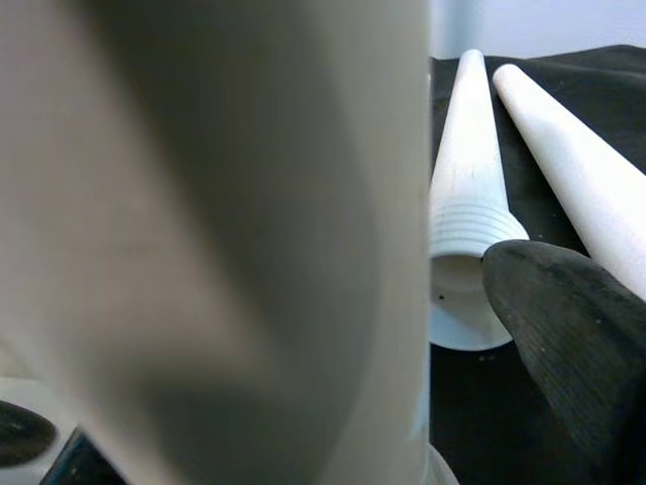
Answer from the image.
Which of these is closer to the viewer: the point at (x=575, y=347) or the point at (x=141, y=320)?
The nearer one is the point at (x=141, y=320).
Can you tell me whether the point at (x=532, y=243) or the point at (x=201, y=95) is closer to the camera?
The point at (x=201, y=95) is the nearer one.
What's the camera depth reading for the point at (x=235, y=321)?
It's about 5.0 cm away.
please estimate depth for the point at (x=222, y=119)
Maybe 4.1 cm.
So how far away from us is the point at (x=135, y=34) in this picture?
Around 3.9 cm.
